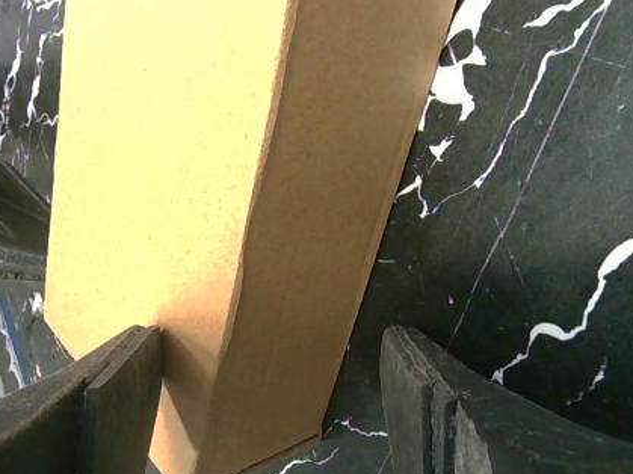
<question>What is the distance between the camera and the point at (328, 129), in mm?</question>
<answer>121 mm.</answer>
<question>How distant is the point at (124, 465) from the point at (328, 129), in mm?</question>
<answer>76 mm.</answer>
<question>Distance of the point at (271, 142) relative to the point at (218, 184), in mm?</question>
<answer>17 mm.</answer>
